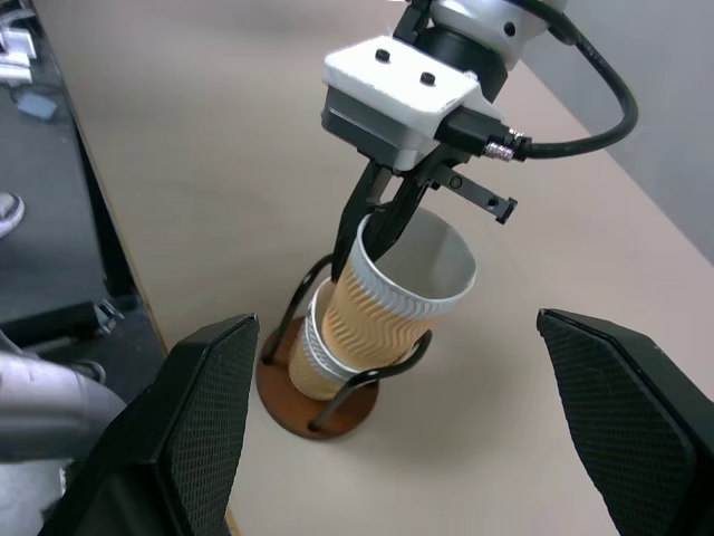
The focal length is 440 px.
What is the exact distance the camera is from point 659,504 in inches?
2.53

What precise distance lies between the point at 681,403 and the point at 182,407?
0.240 ft

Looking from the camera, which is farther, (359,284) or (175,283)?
(175,283)

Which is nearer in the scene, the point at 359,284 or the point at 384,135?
the point at 384,135

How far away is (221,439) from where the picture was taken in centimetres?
7.8

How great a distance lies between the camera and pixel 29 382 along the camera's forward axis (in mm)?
443

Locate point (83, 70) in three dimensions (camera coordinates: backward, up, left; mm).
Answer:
(-465, 210, 285)

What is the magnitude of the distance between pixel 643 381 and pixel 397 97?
11.1 centimetres

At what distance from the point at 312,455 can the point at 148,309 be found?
0.576ft

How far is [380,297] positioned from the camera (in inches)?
8.84

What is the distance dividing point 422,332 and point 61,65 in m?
0.471

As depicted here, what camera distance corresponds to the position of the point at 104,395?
0.527m

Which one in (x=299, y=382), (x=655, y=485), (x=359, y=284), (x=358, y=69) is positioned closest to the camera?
(x=655, y=485)

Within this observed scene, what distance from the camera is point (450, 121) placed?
0.501 ft

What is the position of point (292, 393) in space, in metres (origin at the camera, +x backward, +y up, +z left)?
(-0.343, -0.097, 0.045)

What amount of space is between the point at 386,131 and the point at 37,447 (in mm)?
516

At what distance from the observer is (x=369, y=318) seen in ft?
0.780

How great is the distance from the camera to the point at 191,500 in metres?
0.064

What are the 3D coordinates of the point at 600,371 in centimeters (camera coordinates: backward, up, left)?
(-7.9, -1.8, -4.5)

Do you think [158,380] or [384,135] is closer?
[158,380]

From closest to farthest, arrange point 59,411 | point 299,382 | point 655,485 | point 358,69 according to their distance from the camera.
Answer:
point 655,485
point 358,69
point 299,382
point 59,411

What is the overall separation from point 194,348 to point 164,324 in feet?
1.002

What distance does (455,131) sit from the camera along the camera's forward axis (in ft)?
0.499
